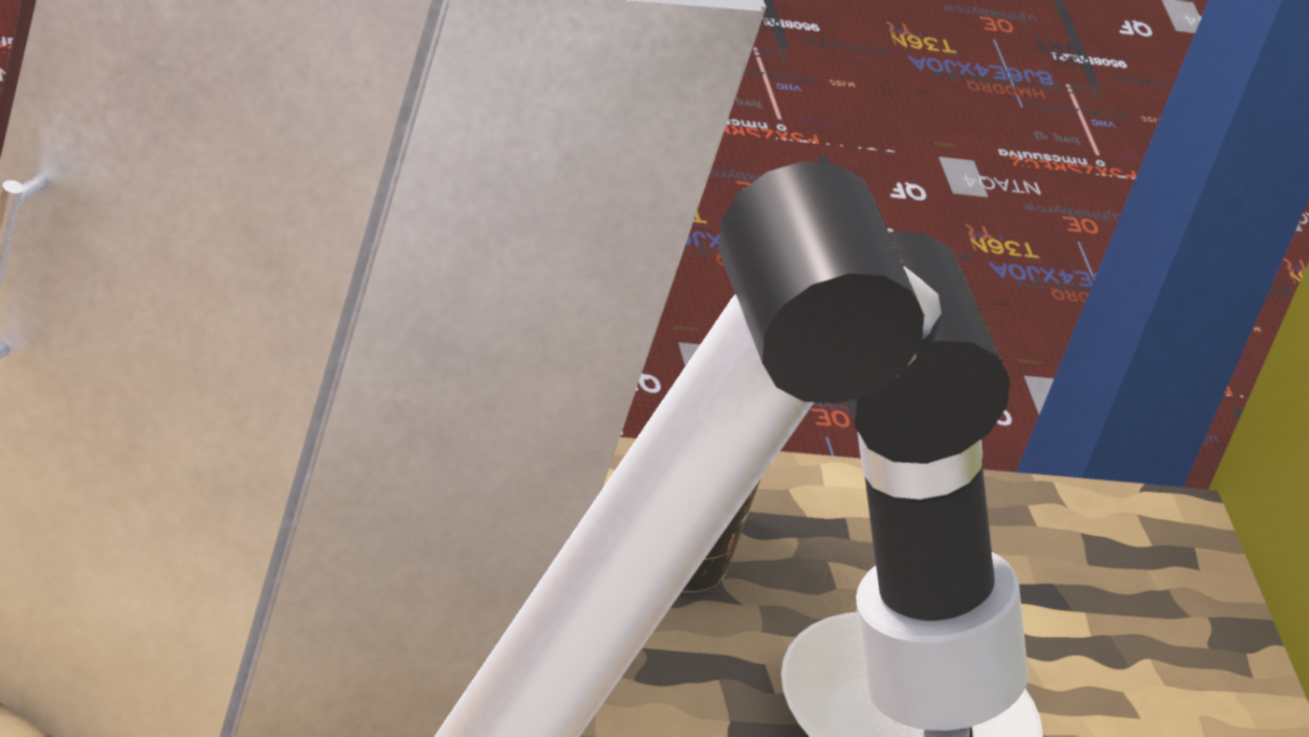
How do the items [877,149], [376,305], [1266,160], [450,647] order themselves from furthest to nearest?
[877,149], [1266,160], [450,647], [376,305]

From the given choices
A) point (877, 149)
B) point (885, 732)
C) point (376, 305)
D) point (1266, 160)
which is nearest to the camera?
point (376, 305)

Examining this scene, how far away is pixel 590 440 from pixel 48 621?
1.129 feet

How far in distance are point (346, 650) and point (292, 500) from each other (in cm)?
12.3

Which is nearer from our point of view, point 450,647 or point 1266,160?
point 450,647

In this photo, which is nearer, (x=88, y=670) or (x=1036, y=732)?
(x=88, y=670)

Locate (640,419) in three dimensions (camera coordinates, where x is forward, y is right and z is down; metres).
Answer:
(4.444, -0.013, 0.049)

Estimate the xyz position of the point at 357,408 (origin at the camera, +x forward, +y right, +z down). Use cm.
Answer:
(248.4, -15.9, 2.1)

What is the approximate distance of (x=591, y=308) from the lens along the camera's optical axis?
248.0 cm

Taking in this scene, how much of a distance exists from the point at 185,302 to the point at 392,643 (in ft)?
0.809

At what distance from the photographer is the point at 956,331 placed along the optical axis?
221.9 centimetres

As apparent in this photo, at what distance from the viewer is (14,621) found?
265.9cm

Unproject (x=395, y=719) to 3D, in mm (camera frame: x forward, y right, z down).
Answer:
(2645, -148, 201)

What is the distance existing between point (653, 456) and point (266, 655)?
0.450 metres

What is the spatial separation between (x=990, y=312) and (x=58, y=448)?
2270 millimetres

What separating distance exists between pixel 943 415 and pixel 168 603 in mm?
549

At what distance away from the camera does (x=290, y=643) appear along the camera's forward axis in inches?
101.75

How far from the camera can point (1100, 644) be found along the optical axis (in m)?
3.021

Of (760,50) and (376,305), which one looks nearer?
(376,305)

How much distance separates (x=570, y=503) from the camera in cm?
256.9

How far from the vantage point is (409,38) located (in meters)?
2.332

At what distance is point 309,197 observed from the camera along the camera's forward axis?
241.0cm

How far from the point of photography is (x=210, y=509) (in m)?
2.541
